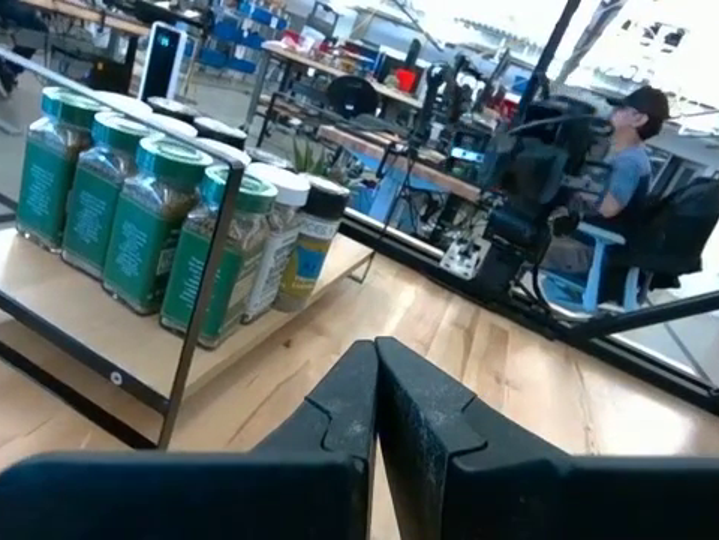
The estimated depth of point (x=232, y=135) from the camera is 37.9 cm.
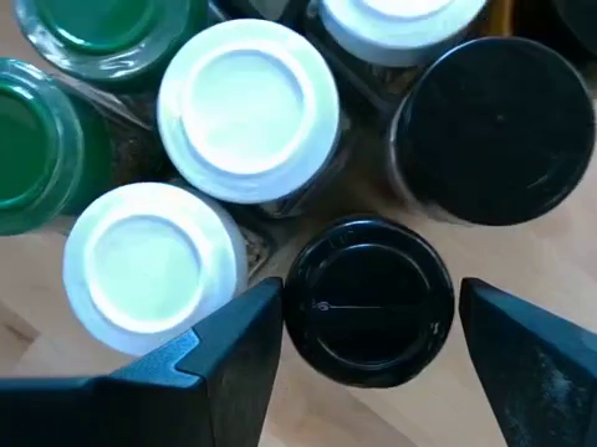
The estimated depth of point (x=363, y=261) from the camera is 9.8 cm.
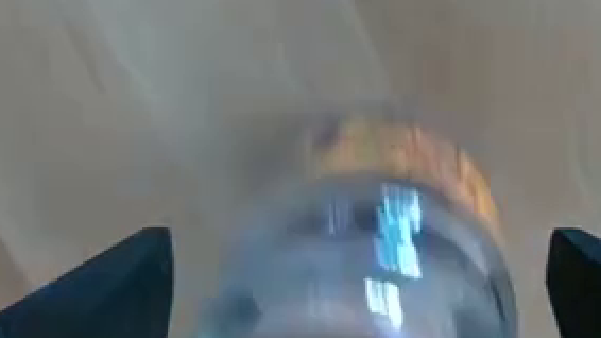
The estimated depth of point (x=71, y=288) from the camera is 8.3 cm.
